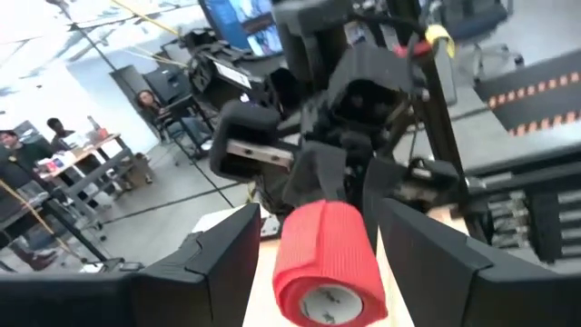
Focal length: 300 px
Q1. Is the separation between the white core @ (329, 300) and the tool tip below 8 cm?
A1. yes

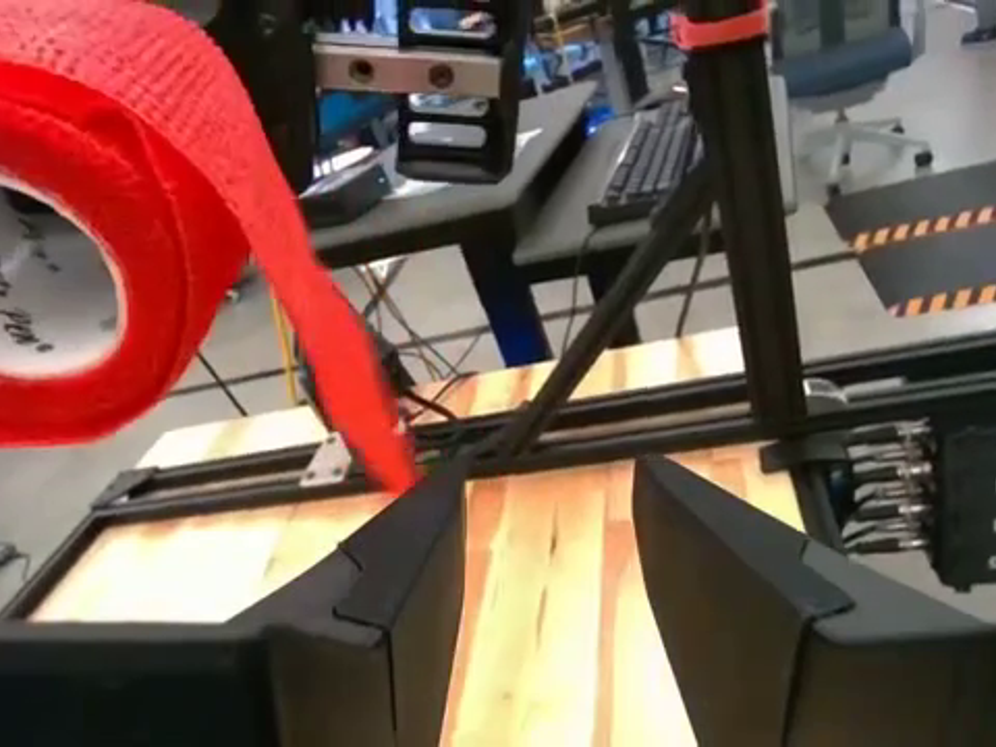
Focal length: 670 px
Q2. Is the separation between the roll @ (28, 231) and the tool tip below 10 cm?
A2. yes

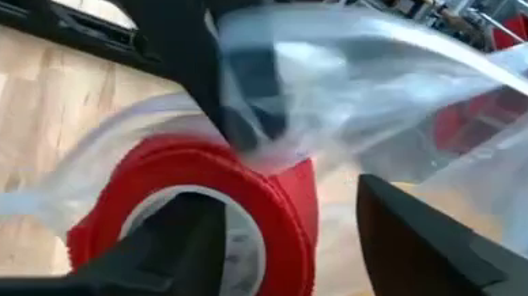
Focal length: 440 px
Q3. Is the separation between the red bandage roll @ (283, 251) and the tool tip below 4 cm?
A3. yes

